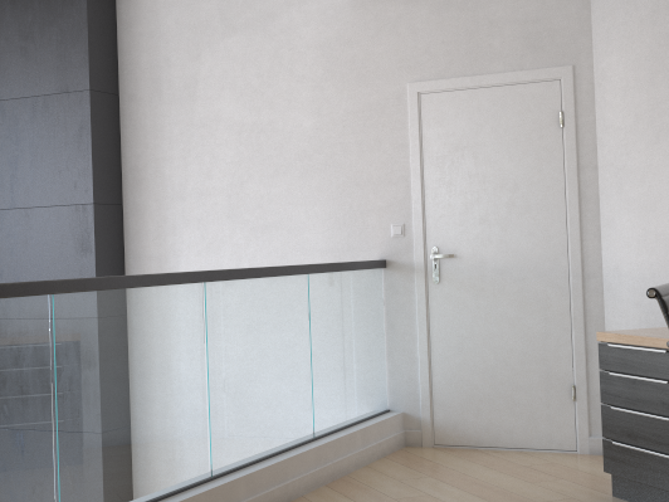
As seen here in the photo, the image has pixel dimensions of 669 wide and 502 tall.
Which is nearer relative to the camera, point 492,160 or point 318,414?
point 318,414

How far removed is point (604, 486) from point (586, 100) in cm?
209

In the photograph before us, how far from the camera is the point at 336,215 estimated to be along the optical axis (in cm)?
676

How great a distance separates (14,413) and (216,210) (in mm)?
3516

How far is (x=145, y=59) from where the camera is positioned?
289 inches

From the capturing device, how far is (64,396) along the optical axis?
394 cm

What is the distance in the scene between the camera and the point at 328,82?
6770 millimetres

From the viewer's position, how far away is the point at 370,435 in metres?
6.15

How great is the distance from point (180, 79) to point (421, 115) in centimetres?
170

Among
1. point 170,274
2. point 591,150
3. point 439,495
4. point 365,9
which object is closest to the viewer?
point 170,274

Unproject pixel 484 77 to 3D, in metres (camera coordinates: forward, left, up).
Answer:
(6.34, -0.86, 0.99)

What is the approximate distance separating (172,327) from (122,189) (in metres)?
3.02

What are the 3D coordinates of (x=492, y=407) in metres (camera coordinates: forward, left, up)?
(6.37, -0.90, -0.88)

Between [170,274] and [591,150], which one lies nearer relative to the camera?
[170,274]

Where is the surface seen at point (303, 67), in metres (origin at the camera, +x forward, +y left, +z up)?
(6.84, 0.19, 1.13)

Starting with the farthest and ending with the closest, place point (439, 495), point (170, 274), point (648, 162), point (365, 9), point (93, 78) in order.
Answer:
point (93, 78) → point (365, 9) → point (648, 162) → point (439, 495) → point (170, 274)

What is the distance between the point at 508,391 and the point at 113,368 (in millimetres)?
2813

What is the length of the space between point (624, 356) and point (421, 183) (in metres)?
1.98

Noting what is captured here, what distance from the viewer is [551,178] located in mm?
6203

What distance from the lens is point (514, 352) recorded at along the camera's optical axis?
6307 millimetres

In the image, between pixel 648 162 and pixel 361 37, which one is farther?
pixel 361 37

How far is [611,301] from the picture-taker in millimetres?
6024

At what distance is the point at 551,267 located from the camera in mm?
6212
